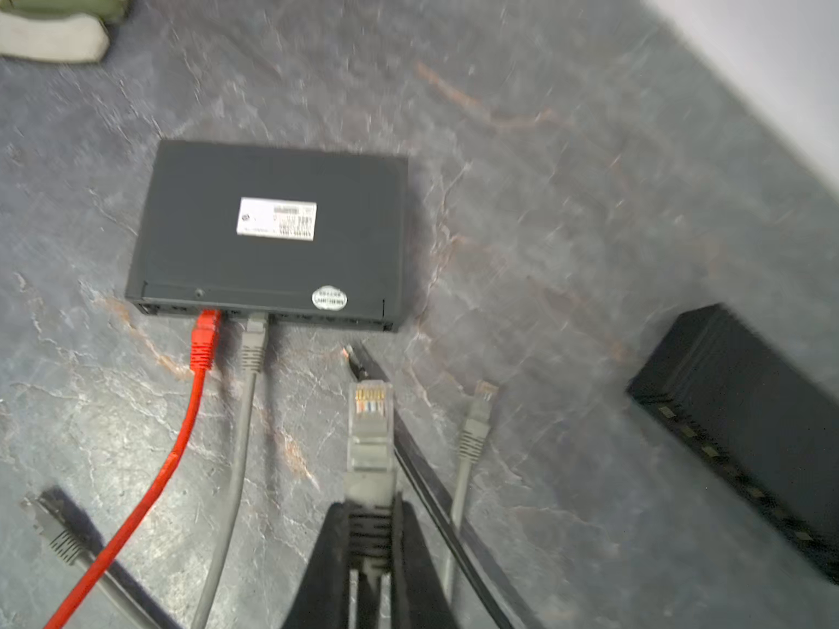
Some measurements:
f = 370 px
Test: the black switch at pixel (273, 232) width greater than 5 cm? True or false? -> True
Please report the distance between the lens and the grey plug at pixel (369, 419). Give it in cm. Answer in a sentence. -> The distance between the lens and the grey plug at pixel (369, 419) is 10.0 cm.
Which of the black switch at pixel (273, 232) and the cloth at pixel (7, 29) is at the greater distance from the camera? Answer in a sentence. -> When the black switch at pixel (273, 232) and the cloth at pixel (7, 29) are compared by camera distance, the farther is the cloth.
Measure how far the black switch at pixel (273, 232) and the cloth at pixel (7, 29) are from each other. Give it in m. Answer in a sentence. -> The distance separating the black switch at pixel (273, 232) and the cloth at pixel (7, 29) is roughly 0.267 m.
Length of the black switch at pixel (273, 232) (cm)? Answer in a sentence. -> In the real world, the longest dimension of the black switch at pixel (273, 232) is about 15.7 cm.
